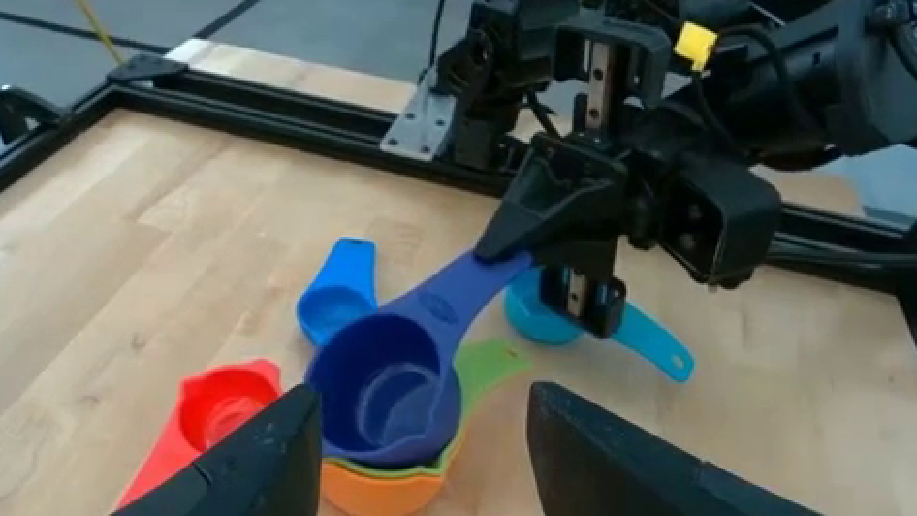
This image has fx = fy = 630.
Is the fingertip distance to the dark blue measuring cup at (382,377) shorter than 40 centimetres? Yes or no?
Answer:
yes
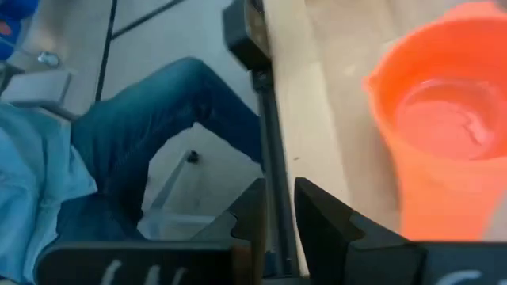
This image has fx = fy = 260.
Is the fingertip distance to the orange cup at (437,80) shorter than 10 centimetres? Yes or no?
Answer:
no
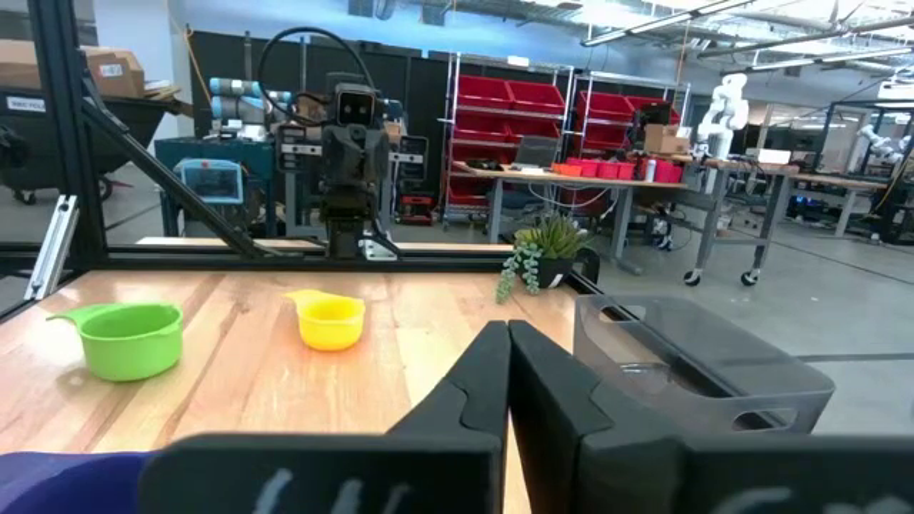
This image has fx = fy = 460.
Is the fingertip distance to the yellow cup at (332,313) shorter than 100 centimetres? Yes or no?
Answer:
yes
